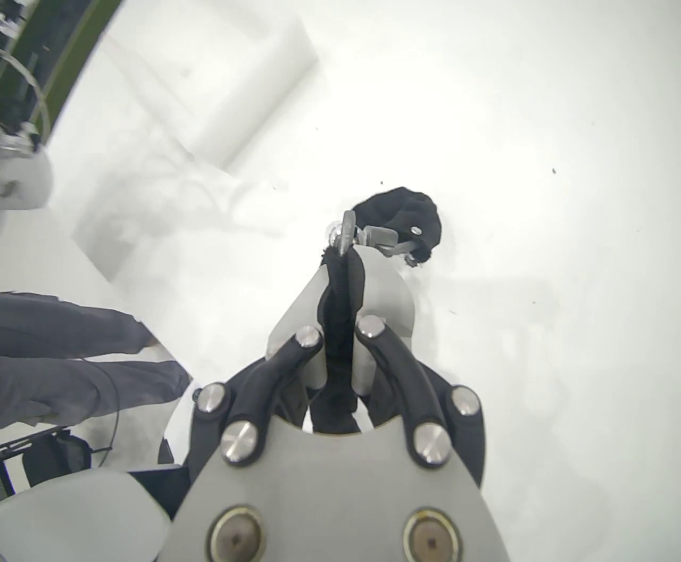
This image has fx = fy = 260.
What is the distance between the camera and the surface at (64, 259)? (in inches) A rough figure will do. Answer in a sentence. From where the picture was taken, the surface at (64, 259) is about 60 in away.
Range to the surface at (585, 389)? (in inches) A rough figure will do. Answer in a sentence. In camera coordinates, the surface at (585, 389) has a depth of 7 in.
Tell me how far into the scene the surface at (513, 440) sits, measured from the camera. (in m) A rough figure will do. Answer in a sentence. The camera is separated from the surface at (513, 440) by 0.20 m.
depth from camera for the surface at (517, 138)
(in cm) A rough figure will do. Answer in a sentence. The surface at (517, 138) appears at a camera distance of 21 cm.
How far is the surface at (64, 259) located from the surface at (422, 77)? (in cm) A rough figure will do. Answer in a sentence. The real-world distance between the surface at (64, 259) and the surface at (422, 77) is approximately 228 cm.
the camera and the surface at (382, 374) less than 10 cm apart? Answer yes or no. yes
